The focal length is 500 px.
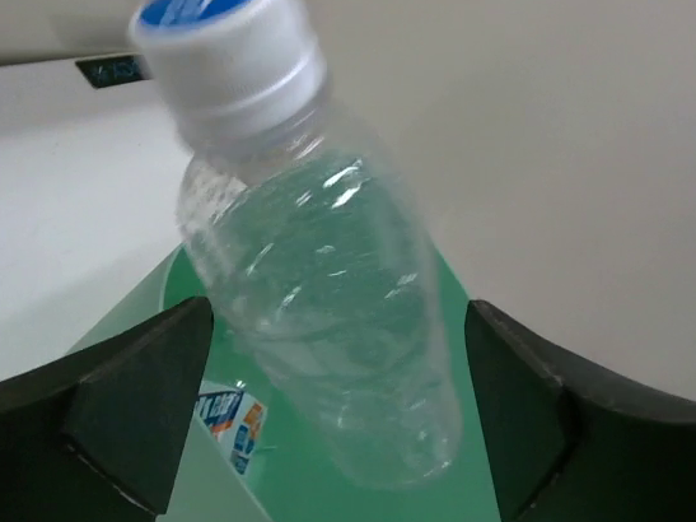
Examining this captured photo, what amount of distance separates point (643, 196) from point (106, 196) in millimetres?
536

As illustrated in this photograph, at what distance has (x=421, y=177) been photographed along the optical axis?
60.2 centimetres

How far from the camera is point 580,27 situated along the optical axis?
0.472 metres

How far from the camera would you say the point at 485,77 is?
0.525m

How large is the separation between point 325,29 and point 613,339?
498 mm

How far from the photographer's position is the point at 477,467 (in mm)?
297

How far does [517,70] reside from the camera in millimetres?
511

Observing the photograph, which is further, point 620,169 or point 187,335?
point 620,169

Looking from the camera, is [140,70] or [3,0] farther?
[140,70]

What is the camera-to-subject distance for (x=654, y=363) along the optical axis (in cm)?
57.9

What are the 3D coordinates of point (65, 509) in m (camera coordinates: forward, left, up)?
(0.085, 0.048, -0.042)

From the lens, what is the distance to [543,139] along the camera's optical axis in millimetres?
528

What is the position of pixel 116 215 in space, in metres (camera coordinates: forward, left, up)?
(0.468, 0.217, 0.042)

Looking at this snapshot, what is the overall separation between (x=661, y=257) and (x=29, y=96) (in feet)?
2.132

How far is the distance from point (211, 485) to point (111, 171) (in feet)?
1.319

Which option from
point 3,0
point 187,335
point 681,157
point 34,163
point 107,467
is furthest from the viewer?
point 681,157

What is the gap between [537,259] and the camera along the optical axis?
1.925 ft

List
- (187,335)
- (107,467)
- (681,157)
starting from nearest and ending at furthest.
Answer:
(107,467)
(187,335)
(681,157)

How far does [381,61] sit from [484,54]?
115 millimetres

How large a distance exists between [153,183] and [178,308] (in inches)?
16.56

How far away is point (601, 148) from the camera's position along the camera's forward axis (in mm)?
509

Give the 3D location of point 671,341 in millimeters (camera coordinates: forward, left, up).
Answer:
(560, -368, -92)

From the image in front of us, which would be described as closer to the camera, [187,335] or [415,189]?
[187,335]
